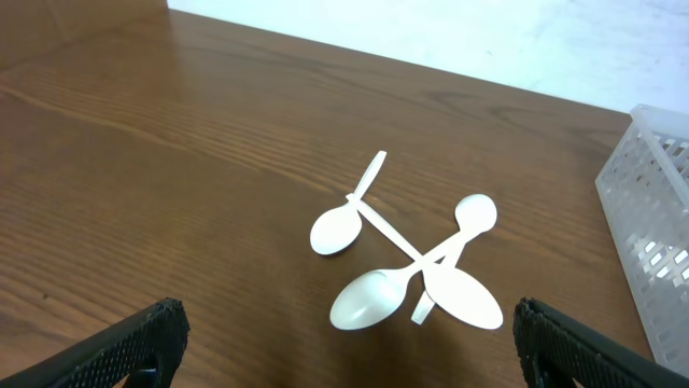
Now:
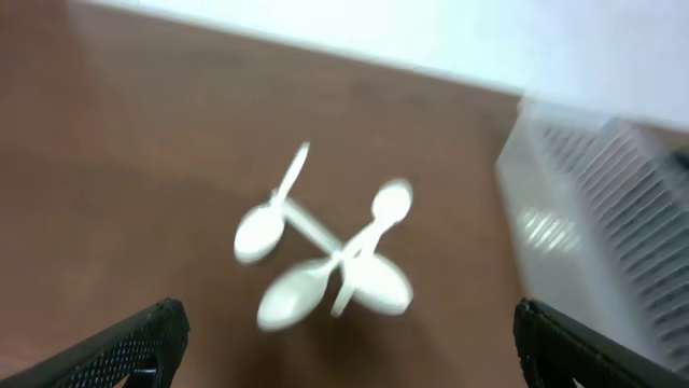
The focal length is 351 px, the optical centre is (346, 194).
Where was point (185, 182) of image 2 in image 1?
[264, 176]
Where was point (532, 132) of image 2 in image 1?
[650, 141]
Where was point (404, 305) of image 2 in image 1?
[497, 320]
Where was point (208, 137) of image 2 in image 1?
[288, 137]
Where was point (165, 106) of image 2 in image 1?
[249, 107]
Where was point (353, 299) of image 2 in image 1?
[436, 305]
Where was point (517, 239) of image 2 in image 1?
[627, 266]
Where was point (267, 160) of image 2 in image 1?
[345, 161]
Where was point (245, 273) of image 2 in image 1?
[320, 269]
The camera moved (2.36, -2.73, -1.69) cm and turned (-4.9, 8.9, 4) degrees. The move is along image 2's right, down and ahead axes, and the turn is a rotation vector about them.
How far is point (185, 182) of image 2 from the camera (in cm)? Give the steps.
In image 1: (264, 176)
Lens distortion: small
With the camera's turn undone = (264, 176) rotated by (4.9, -8.9, -4) degrees = (201, 152)
Shift in y = 152 − 182 = -30 px
Pixels from centre = 152 − 194 = -42 px
Depth = (focal length × move down − pixels from centre × move ahead) ÷ shift = (351 × (-2.73) − (-42) × (-1.69)) ÷ (-30) = (-958.23 − 70.98) ÷ (-30) = -1029.21 ÷ (-30) = 34.3 cm
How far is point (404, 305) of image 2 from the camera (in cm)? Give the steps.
In image 1: (497, 320)
Lens distortion: small
With the camera's turn undone = (497, 320) rotated by (4.9, -8.9, -4) degrees = (440, 273)
Shift in x = 440 − 404 = 36 px
Pixels from centre = 440 − 346 = 94 px
Depth = (focal length × move right − pixels from centre × move ahead) ÷ shift = (351 × 2.36 − 94 × (-1.69)) ÷ 36 = (828.36 − (-158.86)) ÷ 36 = 987.22 ÷ 36 = 27.4 cm
